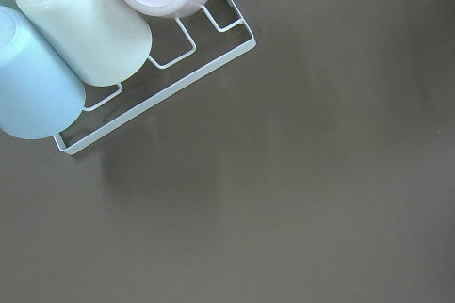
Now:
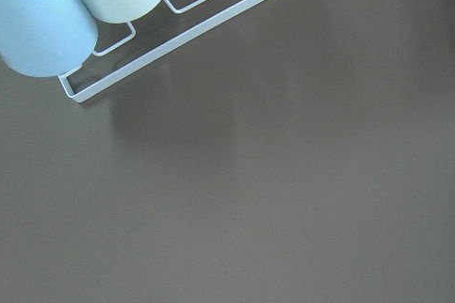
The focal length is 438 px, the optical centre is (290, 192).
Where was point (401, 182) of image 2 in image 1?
[377, 222]
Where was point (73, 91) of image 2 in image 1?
[66, 145]
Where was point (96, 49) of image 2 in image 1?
[86, 106]
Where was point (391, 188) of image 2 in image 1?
[367, 229]
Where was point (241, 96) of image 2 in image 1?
[224, 145]
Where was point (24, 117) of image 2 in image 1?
[19, 170]
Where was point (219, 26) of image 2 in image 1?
[201, 79]
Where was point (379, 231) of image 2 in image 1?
[357, 270]
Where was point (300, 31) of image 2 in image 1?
[277, 82]
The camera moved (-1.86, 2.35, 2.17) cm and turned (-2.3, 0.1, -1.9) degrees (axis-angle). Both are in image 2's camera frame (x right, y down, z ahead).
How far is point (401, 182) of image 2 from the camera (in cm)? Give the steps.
Match in image 1: (377, 222)
Lens distortion: small
Without the rotation = (377, 222) rotated by (2.3, -0.1, 1.9) degrees = (375, 207)
Parallax in x = 375 - 401 = -26 px
Pixels from centre = 375 - 290 = 85 px
Depth = (focal length × move right - pixels from centre × move ahead) / parallax = (438 × (-1.86) - 85 × 2.17) / (-26) = (-814.68 - 184.45) / (-26) = -999.13 / (-26) = 38.4 cm
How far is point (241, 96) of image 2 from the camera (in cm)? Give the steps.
Match in image 1: (224, 145)
Lens distortion: small
Without the rotation = (224, 145) rotated by (2.3, -0.1, 1.9) degrees = (225, 125)
Parallax in y = 125 - 96 = 29 px
Pixels from centre = 125 - 192 = -67 px
Depth = (focal length × move down - pixels from centre × move ahead) / parallax = (438 × 2.35 - (-67) × 2.17) / 29 = (1029.3 - (-145.39)) / 29 = 1174.69 / 29 = 40.5 cm
